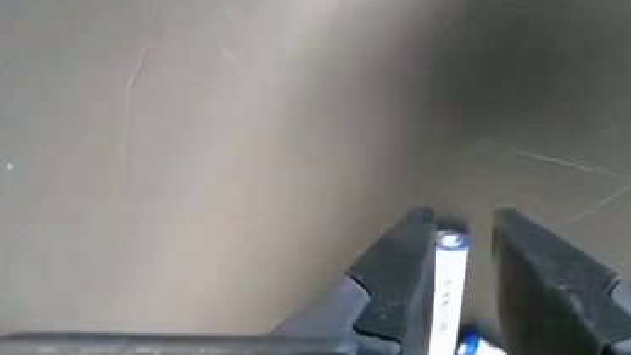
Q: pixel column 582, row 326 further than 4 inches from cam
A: no
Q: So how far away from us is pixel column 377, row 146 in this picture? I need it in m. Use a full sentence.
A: From the lens, pixel column 377, row 146 is about 0.143 metres away.
